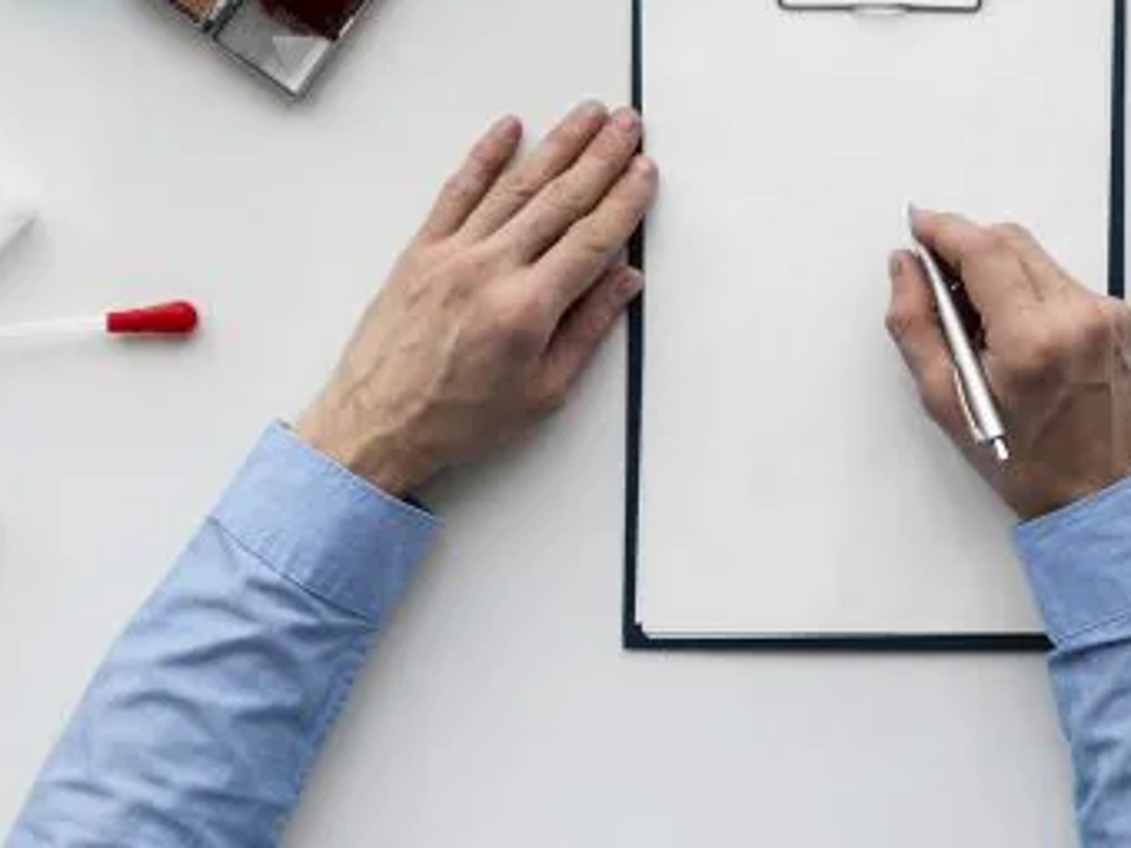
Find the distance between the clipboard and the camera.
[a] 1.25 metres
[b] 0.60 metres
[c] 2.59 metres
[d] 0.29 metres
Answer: [a] 1.25 metres
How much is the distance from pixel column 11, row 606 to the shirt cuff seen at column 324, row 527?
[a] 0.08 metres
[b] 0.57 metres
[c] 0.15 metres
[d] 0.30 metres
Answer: [c] 0.15 metres
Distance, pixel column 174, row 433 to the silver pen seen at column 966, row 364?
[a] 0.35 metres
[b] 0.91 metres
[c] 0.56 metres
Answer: [a] 0.35 metres
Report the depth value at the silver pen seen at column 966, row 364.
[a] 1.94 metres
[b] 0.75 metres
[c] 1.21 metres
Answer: [c] 1.21 metres
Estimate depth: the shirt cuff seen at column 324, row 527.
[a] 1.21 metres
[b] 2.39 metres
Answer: [a] 1.21 metres
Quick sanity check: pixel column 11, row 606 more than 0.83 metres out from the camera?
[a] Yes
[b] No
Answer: [a] Yes
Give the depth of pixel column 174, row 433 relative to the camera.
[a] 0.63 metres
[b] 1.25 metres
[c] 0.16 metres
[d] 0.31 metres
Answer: [b] 1.25 metres
